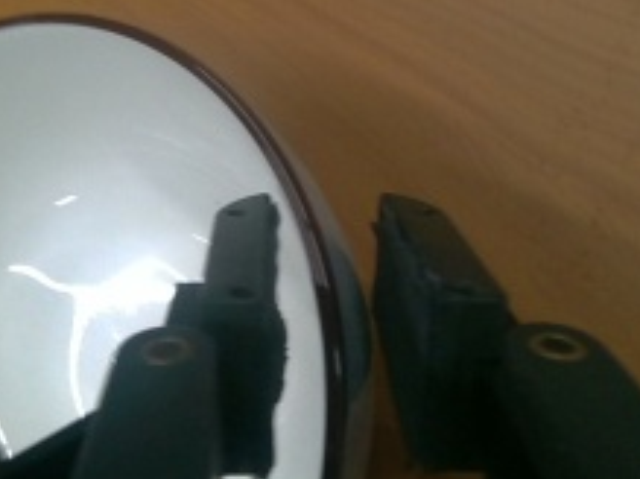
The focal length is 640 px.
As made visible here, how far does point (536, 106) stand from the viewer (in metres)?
0.14

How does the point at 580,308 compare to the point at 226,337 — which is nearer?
the point at 226,337

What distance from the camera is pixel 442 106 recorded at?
0.462ft

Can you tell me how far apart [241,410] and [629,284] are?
91 millimetres

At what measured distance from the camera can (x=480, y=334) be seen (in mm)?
73

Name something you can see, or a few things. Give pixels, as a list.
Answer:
- bowl [16, 296]

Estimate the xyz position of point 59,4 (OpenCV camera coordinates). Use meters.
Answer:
(-0.076, -0.069, 0.177)

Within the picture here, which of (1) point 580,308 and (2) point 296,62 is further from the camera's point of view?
(2) point 296,62

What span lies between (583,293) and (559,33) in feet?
0.18

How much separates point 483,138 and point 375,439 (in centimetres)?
6.8

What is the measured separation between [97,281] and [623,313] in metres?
0.10

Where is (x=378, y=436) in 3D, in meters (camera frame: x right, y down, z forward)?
(0.012, 0.041, 0.137)

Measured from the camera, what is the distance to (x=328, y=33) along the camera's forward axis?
5.94 inches

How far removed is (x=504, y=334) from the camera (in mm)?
73

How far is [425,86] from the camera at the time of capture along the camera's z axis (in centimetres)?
14.3

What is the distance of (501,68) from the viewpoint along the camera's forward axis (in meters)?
0.14

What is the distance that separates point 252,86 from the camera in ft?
0.51

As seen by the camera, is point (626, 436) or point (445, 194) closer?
point (626, 436)
